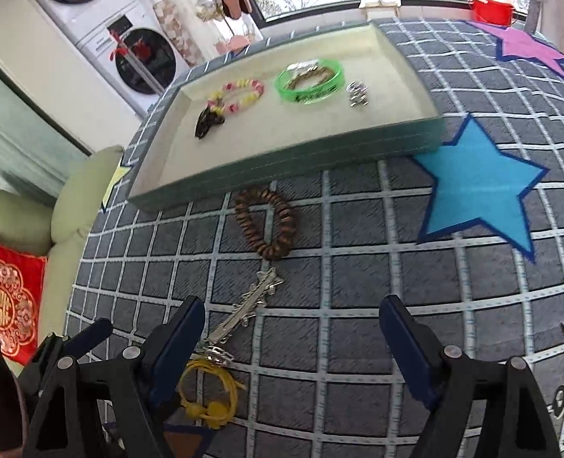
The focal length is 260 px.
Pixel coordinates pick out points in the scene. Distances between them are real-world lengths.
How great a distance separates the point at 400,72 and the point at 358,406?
28.3 cm

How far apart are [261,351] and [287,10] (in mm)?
2174

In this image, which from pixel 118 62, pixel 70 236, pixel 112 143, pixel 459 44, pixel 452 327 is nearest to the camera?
pixel 452 327

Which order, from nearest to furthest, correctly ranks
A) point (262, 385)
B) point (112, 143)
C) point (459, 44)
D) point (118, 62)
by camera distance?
point (262, 385)
point (459, 44)
point (112, 143)
point (118, 62)

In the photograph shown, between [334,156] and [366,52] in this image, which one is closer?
[334,156]

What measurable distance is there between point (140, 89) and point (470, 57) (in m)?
1.59

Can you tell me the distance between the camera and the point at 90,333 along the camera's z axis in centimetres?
16.1

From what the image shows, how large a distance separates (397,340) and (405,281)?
2.32 inches

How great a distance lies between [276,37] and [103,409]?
1.881ft

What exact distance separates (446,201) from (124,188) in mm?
372

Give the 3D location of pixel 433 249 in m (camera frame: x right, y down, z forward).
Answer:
(0.092, 0.012, 0.137)

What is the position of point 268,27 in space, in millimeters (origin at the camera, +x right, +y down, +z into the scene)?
(-116, -1559, 1549)

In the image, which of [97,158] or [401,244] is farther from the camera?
[97,158]

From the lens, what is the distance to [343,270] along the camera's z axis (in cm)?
15.4

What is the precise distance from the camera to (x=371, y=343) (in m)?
0.13

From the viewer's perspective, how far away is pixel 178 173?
0.26m

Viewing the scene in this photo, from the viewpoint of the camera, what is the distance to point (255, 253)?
0.18 m

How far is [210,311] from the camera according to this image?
176 millimetres

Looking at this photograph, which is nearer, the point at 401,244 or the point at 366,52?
the point at 401,244

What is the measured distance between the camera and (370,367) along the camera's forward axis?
123mm

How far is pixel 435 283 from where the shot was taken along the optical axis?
0.422ft

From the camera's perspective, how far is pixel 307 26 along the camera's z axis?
4.891ft

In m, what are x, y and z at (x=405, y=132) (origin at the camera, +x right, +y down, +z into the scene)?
(0.082, -0.065, 0.150)
